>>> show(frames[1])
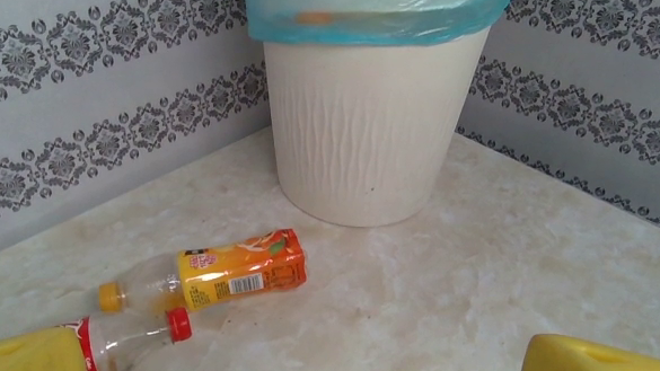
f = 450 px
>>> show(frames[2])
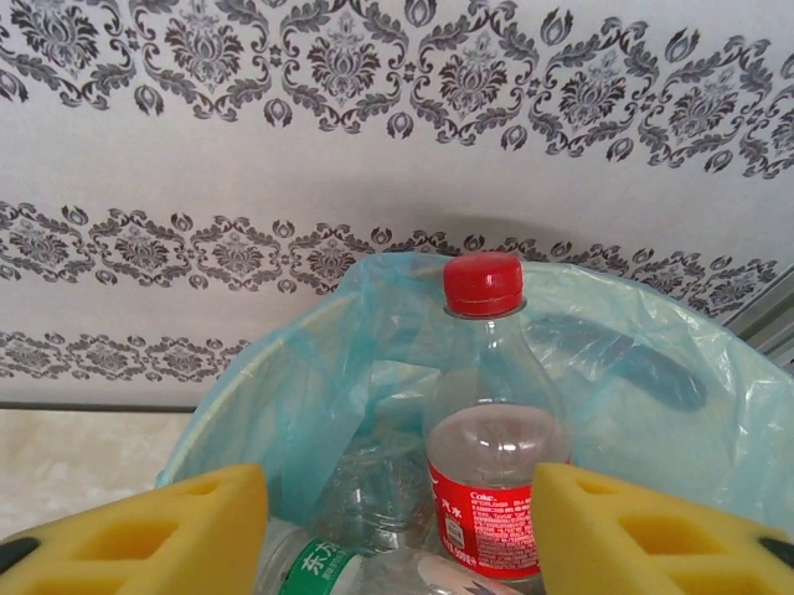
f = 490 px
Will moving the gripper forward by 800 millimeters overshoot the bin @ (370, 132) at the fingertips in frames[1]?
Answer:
yep
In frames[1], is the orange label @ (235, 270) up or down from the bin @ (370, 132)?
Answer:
down
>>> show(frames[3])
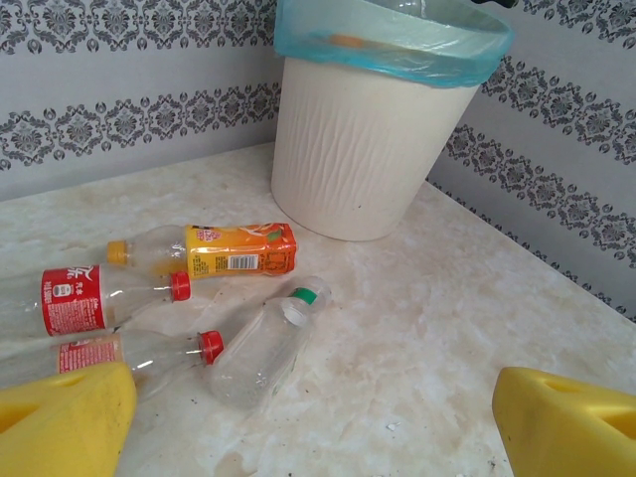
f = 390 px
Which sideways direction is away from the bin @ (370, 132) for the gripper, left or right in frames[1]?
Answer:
left
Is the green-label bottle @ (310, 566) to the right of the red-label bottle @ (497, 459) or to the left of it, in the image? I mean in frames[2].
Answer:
left
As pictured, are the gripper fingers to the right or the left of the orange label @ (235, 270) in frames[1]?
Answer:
right
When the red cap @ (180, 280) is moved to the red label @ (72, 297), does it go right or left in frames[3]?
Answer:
left
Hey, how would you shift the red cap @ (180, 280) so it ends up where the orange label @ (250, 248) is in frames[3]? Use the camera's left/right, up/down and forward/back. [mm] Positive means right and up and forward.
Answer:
(66, 32, 40)
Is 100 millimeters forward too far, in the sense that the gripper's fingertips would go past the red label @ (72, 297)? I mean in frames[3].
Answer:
nope
